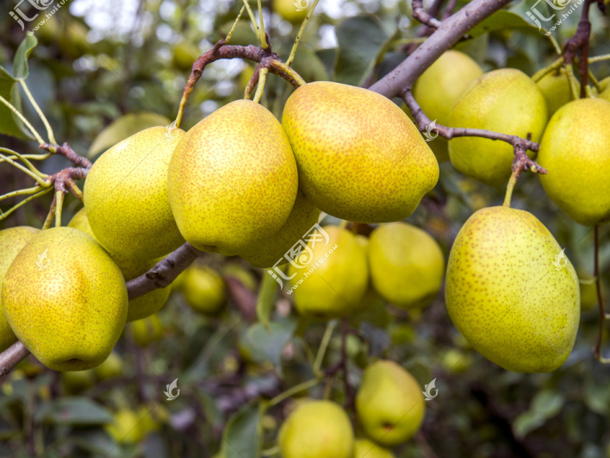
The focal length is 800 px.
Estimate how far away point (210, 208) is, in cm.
36.7
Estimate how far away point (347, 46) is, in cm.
57.8
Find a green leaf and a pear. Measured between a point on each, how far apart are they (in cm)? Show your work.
Green leaf: pixel (245, 453), depth ≈ 62.8 cm
Pear: pixel (513, 291), depth ≈ 40.6 cm
Gap in the image plane ≈ 20.4 cm
Depth gap = 62.8 - 40.6 = 22.2 cm
Distance = sqrt(gap in the image plane^2 + depth gap^2) = sqrt(20.4^2 + 22.2^2) = 30.1 cm
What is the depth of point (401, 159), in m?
0.38
